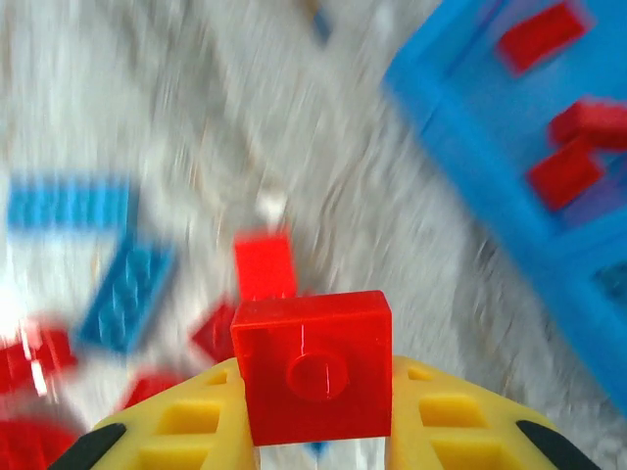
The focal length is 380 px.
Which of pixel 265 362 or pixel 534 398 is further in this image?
pixel 534 398

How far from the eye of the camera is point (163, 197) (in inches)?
9.57

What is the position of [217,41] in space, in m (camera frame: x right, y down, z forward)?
(-0.070, -0.140, 0.273)

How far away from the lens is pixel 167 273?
0.698ft

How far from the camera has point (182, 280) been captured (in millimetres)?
234

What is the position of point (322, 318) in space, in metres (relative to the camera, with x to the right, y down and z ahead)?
(0.002, 0.016, 0.073)

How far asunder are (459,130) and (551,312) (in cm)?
12.8

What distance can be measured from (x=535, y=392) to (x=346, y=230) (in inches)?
6.50

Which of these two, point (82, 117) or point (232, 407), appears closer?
point (232, 407)

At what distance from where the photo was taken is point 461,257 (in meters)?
0.265

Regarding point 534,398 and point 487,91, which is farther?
point 487,91

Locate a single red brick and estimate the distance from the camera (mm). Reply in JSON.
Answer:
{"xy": [312, 367], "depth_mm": 75}

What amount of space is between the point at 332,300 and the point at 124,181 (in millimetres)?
190

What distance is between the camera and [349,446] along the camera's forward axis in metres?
0.227

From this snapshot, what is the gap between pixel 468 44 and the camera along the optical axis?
0.837 ft

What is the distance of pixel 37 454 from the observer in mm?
190

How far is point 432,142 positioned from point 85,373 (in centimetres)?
24.9

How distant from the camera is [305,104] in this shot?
0.273m
